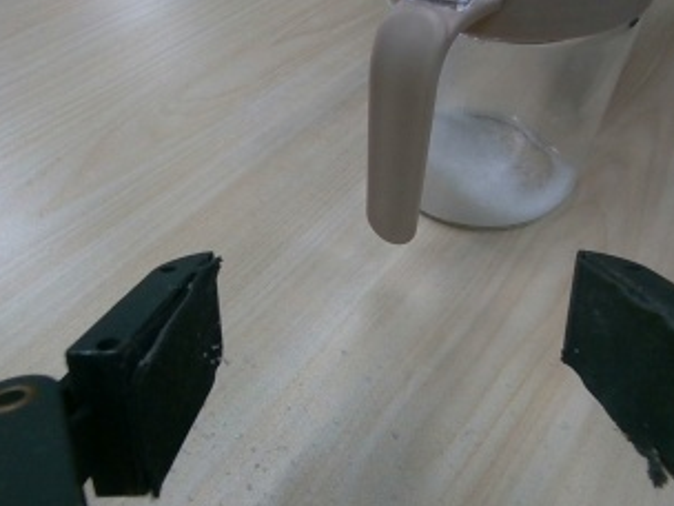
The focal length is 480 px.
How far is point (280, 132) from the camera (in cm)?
23.0
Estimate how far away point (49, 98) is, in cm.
25.6
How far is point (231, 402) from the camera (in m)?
0.15
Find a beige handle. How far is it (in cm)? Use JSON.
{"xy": [420, 27], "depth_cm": 11.1}
